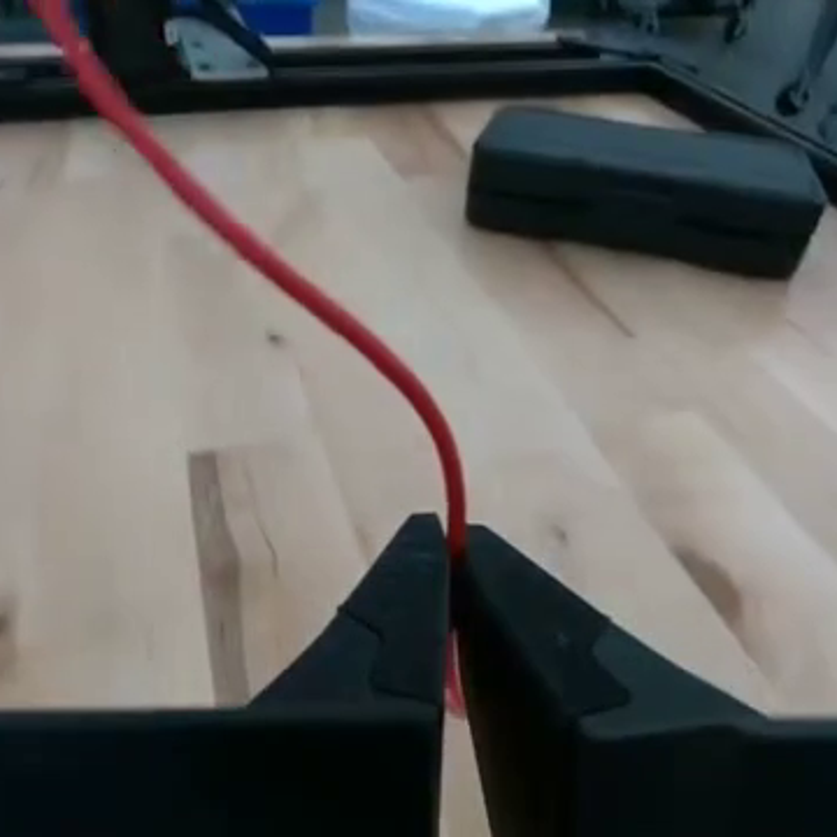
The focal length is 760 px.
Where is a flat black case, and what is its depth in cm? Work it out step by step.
Position in the image: (645, 189)
Edges: (473, 156), (819, 218)
Size in pixels = √((819 - 473)² + (218 - 156)²) = 352 px
Actual size ≈ 15.4 cm
Depth = focal length × actual size / size in pixels = 760 × 15.4 / 352 = 33.2 cm
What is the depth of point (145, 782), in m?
0.035
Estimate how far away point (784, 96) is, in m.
2.892
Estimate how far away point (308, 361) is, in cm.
28.1
